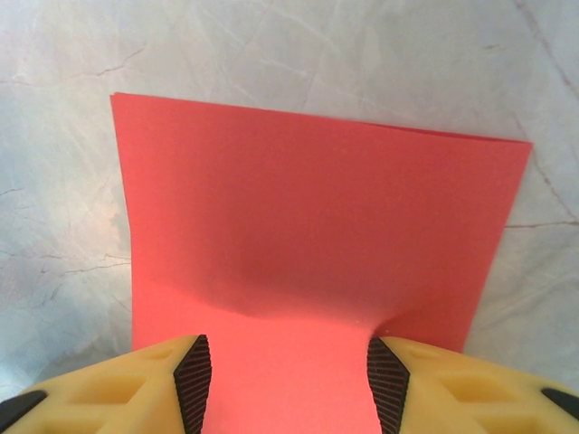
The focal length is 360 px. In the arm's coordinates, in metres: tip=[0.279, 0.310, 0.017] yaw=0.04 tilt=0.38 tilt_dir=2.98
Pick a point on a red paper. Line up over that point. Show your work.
Red paper: pixel (292, 235)
Spot straight below the gripper: (298, 337)
Gap right in the image ≈ -0.002 m
Gap up in the image ≈ 0.031 m
Image right, in the arm's axes = (cos(yaw), sin(yaw)) = (cos(0.04), sin(0.04)) = (0.999, 0.040)
Image up, in the arm's axes = (-sin(yaw), cos(yaw)) = (-0.040, 0.999)
Move = gap right · image right + gap up · image up = -0.002 · (0.999, 0.040) + 0.031 · (-0.040, 0.999) = (-0.003, 0.031) m
Goal = tip + move = (0.279, 0.310) + (-0.003, 0.031) = (0.276, 0.341) m
Distance to move = √((-0.003)² + 0.031²) = 0.031 m
Already lined up (within 0.02 m)? 0.031 ≥ 0.02, so no
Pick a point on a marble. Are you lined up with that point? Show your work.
Marble: pixel (477, 67)
Spot straight below the gripper: (298, 337)
Gap right in the image ≈ 0.033 m
Gap up in the image ≈ 0.068 m
Image right, in the arm's axes = (cos(yaw), sin(yaw)) = (cos(0.04), sin(0.04)) = (0.999, 0.040)
Image up, in the arm's axes = (-sin(yaw), cos(yaw)) = (-0.040, 0.999)
Move = gap right · image right + gap up · image up = 0.033 · (0.999, 0.040) + 0.068 · (-0.040, 0.999) = (0.030, 0.069) m
Goal = tip + move = (0.279, 0.310) + (0.030, 0.069) = (0.309, 0.379) m
Distance to move = √(0.030² + 0.069²) = 0.075 m
Lined up (within 0.02 m)? 0.075 ≥ 0.02, so no
